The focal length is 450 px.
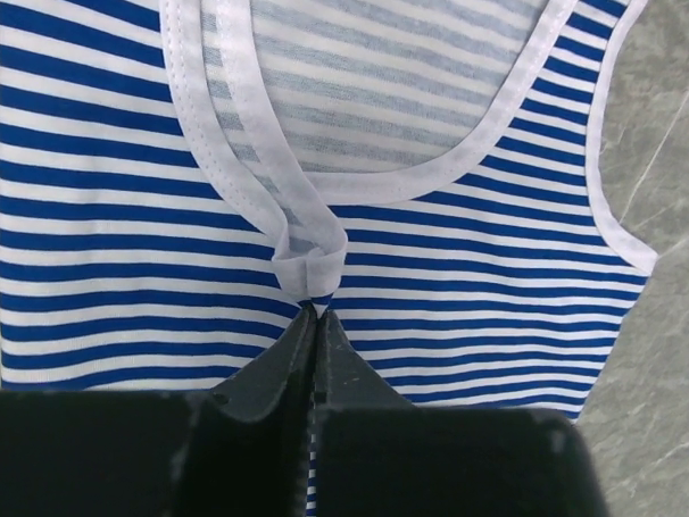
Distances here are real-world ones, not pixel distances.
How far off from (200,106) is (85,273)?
0.217ft

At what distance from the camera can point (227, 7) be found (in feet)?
0.46

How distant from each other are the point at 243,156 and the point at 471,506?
5.58 inches

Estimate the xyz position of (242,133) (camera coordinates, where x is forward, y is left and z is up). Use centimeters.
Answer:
(15.1, 3.5, 4.2)

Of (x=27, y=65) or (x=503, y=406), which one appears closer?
(x=27, y=65)

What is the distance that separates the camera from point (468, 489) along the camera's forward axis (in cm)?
3.0

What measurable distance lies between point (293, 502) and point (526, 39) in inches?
7.66

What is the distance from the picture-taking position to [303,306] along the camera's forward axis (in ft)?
0.58

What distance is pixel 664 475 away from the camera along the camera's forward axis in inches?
13.76

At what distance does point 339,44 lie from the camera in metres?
0.16

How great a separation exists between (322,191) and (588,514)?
14.8 centimetres

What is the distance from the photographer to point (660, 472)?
1.132 feet

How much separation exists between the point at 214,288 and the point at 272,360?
0.240 ft

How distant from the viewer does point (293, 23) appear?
150mm

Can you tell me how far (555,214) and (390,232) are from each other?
0.09 m

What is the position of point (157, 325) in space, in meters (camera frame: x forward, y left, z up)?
(0.157, 0.067, -0.024)

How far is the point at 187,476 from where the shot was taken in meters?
0.04

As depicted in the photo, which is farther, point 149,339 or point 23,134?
point 149,339

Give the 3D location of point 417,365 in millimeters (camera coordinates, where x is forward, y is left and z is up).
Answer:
(210, -35, -50)

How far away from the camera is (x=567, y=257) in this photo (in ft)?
0.76

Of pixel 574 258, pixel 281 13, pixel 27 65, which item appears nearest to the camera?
pixel 27 65

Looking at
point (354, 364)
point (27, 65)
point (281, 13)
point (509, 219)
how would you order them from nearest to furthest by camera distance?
point (354, 364) < point (27, 65) < point (281, 13) < point (509, 219)

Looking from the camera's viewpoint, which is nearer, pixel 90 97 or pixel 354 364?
pixel 354 364
